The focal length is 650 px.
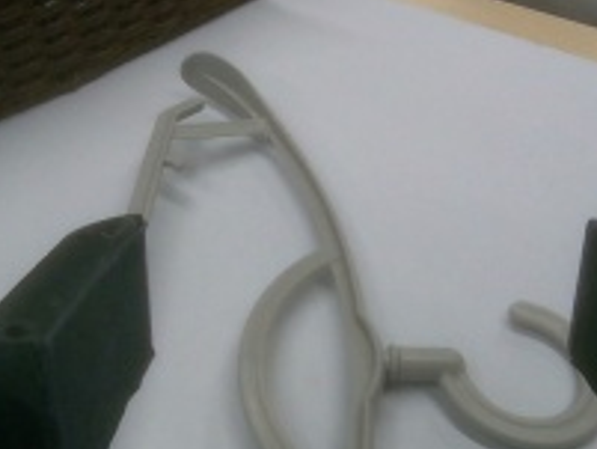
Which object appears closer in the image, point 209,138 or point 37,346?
point 37,346

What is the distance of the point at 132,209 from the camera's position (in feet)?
0.959

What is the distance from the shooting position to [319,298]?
27.0cm

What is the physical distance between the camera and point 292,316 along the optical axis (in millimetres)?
263

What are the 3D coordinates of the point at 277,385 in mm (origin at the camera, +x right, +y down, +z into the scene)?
(-8, 59, 240)

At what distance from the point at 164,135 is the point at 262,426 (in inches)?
6.57

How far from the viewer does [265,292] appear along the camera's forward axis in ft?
0.852

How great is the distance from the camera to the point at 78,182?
0.331 meters

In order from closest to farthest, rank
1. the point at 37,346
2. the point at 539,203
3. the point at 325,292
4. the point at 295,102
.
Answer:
the point at 37,346 < the point at 325,292 < the point at 539,203 < the point at 295,102

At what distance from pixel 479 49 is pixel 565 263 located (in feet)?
0.650

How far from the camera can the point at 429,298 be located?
0.269m

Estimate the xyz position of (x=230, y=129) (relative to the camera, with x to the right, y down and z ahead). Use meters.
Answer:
(-0.036, -0.050, 0.341)

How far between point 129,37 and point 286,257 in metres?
0.213

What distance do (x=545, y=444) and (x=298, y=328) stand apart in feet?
0.322

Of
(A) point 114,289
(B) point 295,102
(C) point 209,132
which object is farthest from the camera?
(B) point 295,102

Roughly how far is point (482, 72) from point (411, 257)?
175mm

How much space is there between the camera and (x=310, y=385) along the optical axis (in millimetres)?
239

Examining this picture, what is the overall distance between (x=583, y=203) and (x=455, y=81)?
12.4 cm

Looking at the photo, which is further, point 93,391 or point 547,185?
point 547,185

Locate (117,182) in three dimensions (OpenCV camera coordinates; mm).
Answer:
(-93, -21, 331)

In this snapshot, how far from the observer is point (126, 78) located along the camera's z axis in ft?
1.337

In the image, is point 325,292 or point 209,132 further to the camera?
point 209,132

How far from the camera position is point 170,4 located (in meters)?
0.429
